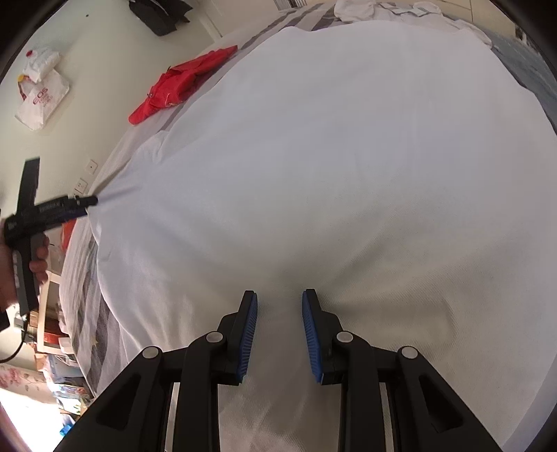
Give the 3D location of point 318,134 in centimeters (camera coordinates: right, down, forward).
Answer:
(3.6, -9.0, 17.0)

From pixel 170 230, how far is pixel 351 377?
18.4cm

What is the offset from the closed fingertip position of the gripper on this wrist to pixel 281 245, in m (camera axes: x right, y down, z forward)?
(0.002, -0.031, 0.012)

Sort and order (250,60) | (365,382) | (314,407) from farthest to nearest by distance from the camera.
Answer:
(250,60) > (314,407) > (365,382)

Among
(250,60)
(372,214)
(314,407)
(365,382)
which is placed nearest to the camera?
(365,382)

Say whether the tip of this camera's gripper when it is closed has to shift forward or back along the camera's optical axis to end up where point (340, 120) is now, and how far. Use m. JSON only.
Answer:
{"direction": "forward", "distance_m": 0.039}

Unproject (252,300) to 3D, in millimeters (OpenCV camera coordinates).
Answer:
(-13, 33, 110)

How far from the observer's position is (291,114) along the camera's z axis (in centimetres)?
19.3

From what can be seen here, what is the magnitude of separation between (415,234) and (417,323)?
5.4cm

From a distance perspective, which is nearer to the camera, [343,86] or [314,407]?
[314,407]

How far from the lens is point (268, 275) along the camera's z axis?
0.136 m

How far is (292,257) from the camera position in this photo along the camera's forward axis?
0.444 ft

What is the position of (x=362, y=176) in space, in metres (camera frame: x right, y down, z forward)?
(0.061, -0.044, 0.140)

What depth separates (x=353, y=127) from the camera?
0.160 meters

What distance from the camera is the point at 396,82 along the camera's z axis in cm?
16.6

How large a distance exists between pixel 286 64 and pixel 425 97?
208 millimetres

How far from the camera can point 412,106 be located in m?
0.148

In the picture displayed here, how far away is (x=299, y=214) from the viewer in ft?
0.477

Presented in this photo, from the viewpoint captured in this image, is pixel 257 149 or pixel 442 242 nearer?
pixel 442 242

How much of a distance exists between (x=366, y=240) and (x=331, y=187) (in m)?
0.047

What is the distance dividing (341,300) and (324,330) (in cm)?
3.4

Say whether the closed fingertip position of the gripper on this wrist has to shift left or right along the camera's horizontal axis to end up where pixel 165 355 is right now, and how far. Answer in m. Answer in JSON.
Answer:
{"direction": "left", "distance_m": 0.048}

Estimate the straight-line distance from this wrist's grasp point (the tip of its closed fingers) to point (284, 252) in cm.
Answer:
2.9

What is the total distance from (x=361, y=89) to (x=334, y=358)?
0.243m

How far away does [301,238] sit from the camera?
138mm

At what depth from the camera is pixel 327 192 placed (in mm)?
145

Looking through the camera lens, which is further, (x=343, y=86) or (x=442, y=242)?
(x=343, y=86)
